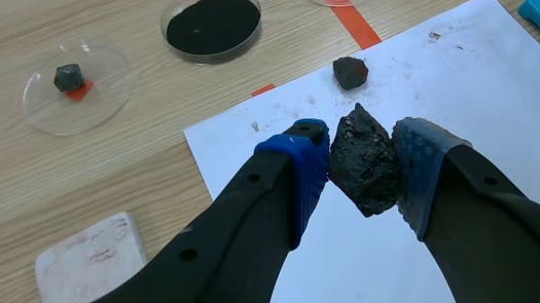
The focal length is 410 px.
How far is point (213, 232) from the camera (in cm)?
8.1
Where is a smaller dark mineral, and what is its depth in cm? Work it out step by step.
Pixel: (350, 71)
Endpoints: (335, 79), (364, 64)
Span in the image = √((364 - 335)² + (79 - 64)²) = 33 px
True span ≈ 2.6 cm
Depth = focal length × true span / span in the image = 410 × 2.6 / 33 = 32.3 cm
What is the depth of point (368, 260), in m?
0.261
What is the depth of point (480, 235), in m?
0.097
